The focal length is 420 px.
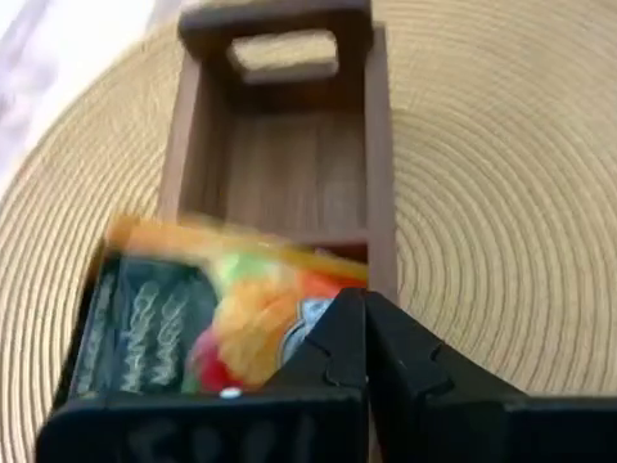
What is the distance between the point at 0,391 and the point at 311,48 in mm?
214

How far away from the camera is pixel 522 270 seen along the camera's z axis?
0.156 m

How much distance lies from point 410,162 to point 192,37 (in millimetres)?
99

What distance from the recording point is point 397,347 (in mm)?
73

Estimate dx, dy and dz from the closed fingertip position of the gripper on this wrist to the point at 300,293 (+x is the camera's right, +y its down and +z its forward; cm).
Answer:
(-1.8, -0.3, 0.4)

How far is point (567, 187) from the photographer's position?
0.534 feet

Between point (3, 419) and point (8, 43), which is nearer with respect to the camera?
point (3, 419)

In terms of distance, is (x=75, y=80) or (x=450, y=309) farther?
(x=75, y=80)

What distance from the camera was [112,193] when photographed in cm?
21.0

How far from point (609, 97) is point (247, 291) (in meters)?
0.174

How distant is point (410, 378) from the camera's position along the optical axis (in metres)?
0.065

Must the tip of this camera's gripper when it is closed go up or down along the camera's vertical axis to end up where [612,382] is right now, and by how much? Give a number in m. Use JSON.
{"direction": "down", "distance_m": 0.032}

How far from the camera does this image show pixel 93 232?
0.204 m

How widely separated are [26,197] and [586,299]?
262mm

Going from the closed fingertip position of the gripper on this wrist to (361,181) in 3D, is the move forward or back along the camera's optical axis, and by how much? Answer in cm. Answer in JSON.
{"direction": "forward", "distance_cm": 5.6}

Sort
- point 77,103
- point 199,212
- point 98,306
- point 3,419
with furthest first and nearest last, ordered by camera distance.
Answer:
point 77,103 → point 3,419 → point 199,212 → point 98,306

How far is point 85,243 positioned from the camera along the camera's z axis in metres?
0.202

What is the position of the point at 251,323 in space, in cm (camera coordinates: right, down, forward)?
(-1.5, 2.4, 10.9)

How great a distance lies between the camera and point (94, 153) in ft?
0.725

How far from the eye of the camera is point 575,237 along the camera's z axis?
155 mm

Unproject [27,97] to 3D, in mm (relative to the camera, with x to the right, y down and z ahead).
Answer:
(-162, -78, 248)

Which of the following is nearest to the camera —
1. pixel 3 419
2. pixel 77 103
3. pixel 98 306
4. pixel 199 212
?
pixel 98 306

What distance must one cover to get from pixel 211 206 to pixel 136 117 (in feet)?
0.326

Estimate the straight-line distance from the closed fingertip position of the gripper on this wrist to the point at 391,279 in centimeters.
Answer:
1.1

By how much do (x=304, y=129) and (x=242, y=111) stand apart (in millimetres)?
27

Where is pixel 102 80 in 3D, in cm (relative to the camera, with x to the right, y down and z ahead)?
(-11.5, -8.4, 23.8)

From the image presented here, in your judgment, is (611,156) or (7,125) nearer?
(611,156)
